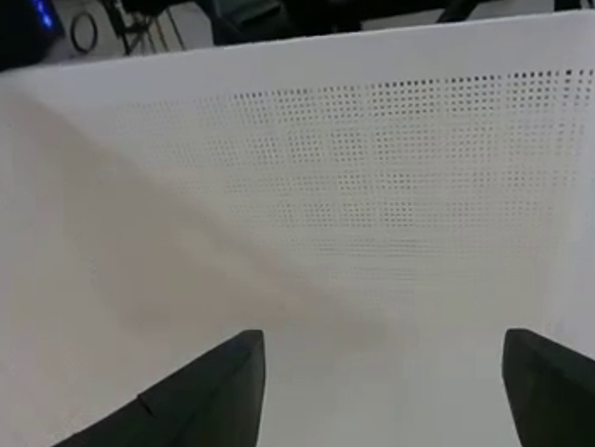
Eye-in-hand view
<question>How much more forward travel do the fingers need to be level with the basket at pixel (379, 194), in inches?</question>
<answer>9.0 inches.</answer>
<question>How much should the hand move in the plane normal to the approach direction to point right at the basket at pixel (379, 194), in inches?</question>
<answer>0.6 inches to the right; 1.0 inches down.</answer>
